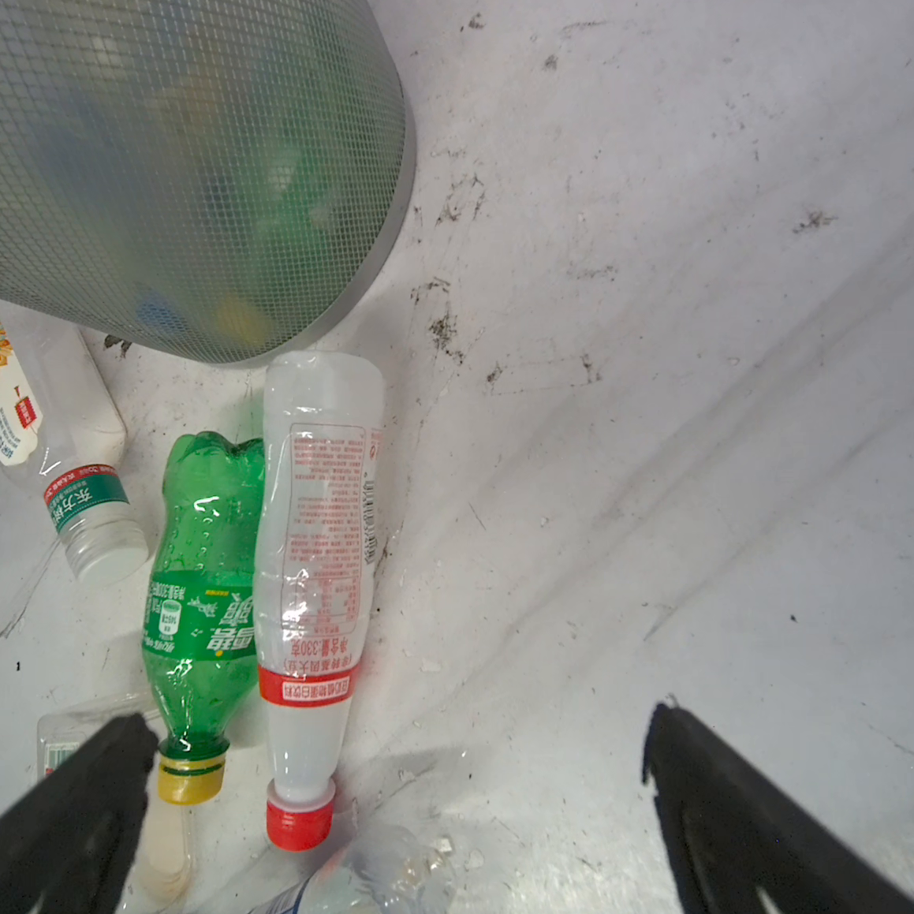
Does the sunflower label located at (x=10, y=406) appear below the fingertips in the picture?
No.

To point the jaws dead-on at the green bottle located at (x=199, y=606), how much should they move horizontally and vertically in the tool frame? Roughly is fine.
To line the gripper up with the green bottle located at (x=199, y=606) in its own frame, it should move 9 centimetres left and 9 centimetres down.

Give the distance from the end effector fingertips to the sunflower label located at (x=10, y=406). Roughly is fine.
Around 33 centimetres to the sunflower label located at (x=10, y=406).

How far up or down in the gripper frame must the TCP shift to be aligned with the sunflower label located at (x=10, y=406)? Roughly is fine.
The gripper's vertical error to the sunflower label located at (x=10, y=406), expressed in its own frame, is 4 centimetres down.

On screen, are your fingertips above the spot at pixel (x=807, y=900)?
Yes.

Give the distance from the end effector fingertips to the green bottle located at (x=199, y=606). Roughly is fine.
Around 18 centimetres to the green bottle located at (x=199, y=606).

